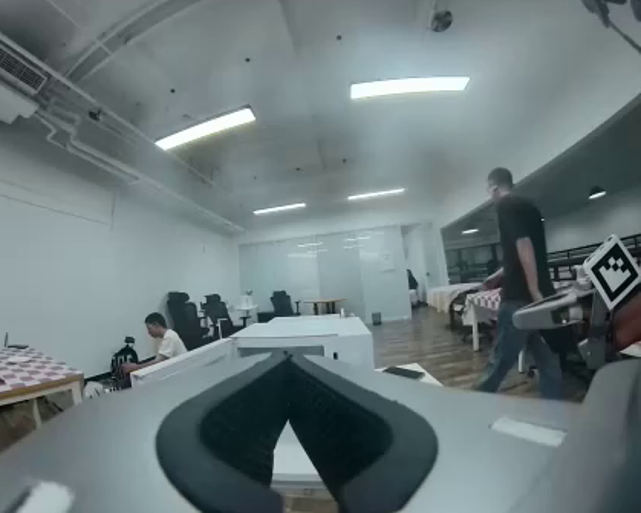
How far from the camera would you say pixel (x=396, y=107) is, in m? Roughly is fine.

3.44 m

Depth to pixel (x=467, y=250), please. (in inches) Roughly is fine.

228 in

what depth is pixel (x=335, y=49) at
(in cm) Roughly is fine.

222 cm

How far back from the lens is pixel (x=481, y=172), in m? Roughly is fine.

3.78 m

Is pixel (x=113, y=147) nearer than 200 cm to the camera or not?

No

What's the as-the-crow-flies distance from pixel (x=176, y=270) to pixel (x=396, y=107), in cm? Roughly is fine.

504 cm

